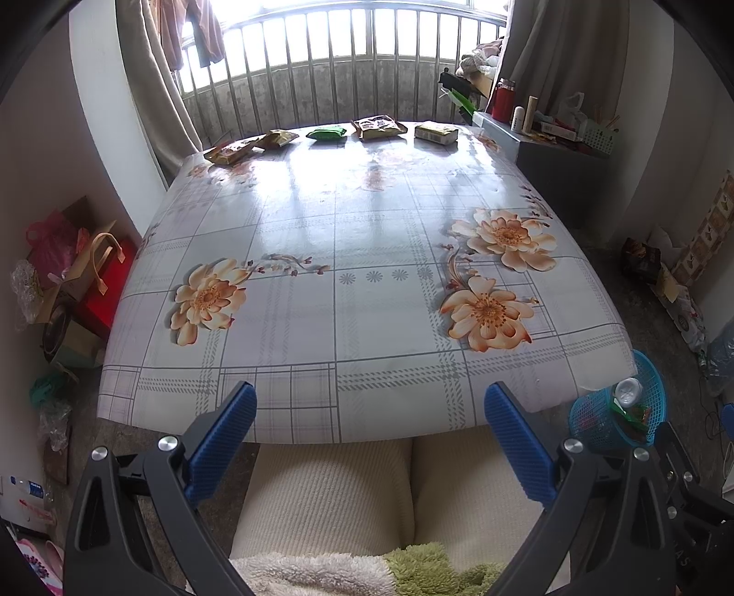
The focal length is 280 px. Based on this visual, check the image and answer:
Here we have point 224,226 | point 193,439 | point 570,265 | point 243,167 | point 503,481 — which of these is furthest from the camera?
point 243,167

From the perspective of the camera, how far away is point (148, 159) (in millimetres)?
788

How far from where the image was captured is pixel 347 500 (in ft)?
0.581

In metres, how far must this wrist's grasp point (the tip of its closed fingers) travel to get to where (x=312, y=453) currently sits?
0.105

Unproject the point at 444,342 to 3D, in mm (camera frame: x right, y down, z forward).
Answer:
(63, 26, 222)

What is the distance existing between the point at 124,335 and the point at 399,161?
46.3 centimetres

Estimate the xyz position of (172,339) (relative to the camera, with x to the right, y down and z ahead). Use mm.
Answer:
(-192, 29, 231)

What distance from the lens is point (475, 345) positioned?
0.715ft

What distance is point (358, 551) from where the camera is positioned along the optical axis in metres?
0.155

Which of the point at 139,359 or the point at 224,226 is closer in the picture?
the point at 139,359

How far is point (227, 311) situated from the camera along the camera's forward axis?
24.9cm

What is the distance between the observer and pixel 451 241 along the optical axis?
0.963ft

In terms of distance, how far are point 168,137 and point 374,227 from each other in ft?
4.010

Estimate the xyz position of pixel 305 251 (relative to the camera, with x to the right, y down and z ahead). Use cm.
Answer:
(-6.5, -6.2, 29.3)

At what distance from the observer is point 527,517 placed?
5.87 inches

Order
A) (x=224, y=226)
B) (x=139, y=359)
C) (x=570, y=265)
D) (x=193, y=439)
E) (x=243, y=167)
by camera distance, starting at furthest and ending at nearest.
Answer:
1. (x=243, y=167)
2. (x=224, y=226)
3. (x=570, y=265)
4. (x=139, y=359)
5. (x=193, y=439)

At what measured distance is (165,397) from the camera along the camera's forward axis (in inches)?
7.66

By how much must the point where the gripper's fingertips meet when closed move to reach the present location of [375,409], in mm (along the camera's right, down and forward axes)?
(7, 37, 65)

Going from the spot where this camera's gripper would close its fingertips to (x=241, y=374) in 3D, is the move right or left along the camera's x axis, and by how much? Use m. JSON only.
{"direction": "left", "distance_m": 0.102}

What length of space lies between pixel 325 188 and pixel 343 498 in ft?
1.208

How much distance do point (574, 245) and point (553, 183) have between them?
0.813 m

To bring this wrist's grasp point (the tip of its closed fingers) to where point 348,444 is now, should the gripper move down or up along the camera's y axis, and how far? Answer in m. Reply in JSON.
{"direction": "down", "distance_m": 0.068}

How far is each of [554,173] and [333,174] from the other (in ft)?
2.983

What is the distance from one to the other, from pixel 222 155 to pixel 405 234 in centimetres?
45.1

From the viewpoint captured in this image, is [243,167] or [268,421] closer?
[268,421]

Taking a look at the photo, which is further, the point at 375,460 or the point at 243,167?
the point at 243,167

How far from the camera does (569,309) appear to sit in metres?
0.233
